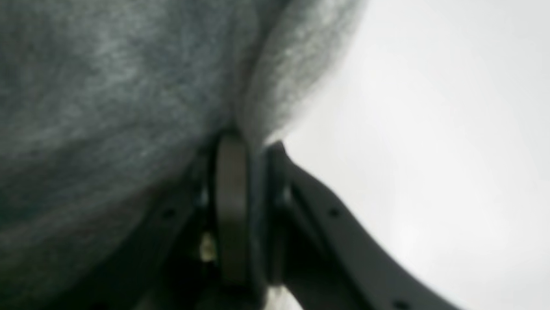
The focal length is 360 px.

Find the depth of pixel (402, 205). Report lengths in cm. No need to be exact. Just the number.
15

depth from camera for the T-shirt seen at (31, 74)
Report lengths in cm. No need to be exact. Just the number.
10

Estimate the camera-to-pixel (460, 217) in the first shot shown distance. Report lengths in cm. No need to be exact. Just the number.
15

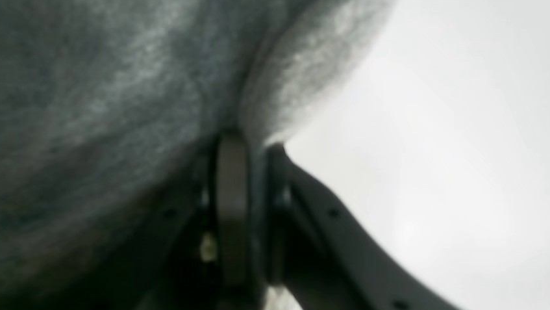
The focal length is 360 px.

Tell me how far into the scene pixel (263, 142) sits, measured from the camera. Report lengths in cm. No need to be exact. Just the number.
9

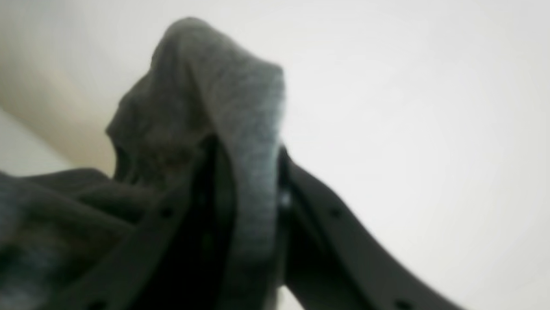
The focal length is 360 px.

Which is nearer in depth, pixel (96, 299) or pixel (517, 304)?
pixel (96, 299)

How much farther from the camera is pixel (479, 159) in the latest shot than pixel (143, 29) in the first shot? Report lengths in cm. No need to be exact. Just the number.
37

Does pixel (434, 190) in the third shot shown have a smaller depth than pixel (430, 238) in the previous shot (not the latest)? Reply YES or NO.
NO

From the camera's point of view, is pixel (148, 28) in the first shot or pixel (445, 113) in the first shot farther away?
pixel (445, 113) in the first shot

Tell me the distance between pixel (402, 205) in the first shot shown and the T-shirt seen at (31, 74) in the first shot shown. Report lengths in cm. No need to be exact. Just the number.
14

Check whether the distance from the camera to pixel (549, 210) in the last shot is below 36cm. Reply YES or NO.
NO

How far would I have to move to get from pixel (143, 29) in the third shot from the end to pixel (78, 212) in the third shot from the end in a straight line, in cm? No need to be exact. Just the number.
6

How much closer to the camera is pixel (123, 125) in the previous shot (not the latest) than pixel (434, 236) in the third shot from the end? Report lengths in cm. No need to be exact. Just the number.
5

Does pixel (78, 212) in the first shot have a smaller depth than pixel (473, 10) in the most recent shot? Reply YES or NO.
YES

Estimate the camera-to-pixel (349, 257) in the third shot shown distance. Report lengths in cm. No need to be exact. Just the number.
7

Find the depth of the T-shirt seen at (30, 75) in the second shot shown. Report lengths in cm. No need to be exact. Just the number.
10

